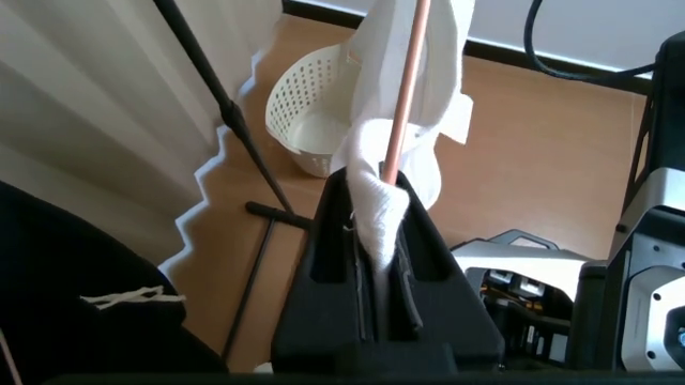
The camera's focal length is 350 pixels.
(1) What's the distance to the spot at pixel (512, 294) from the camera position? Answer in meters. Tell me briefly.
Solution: The distance from the camera to the spot at pixel (512, 294) is 1.096 m.
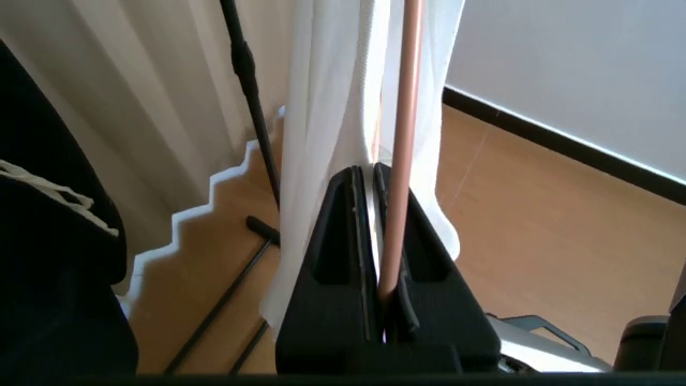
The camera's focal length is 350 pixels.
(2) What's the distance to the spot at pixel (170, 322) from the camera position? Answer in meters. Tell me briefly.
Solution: The distance from the camera to the spot at pixel (170, 322) is 1.066 m.
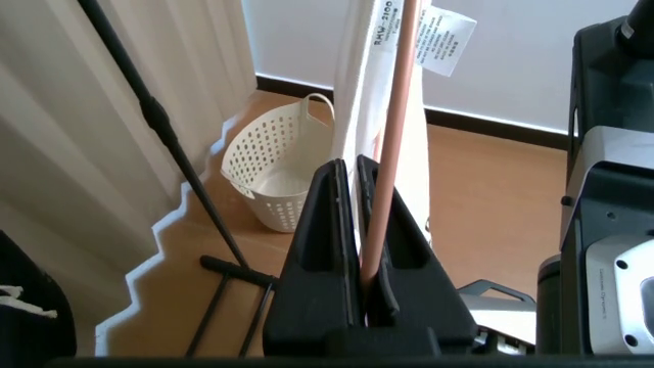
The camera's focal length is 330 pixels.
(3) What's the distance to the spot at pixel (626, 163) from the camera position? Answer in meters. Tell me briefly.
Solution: The distance from the camera to the spot at pixel (626, 163) is 0.316 m.
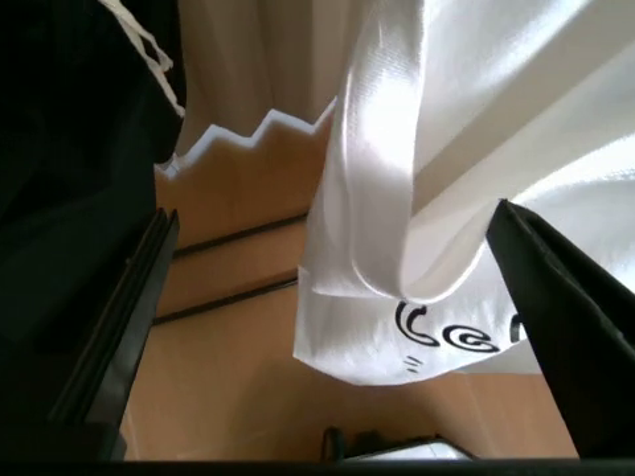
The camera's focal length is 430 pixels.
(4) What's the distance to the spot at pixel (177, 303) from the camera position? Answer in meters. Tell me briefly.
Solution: The distance from the camera to the spot at pixel (177, 303) is 1.103 m.
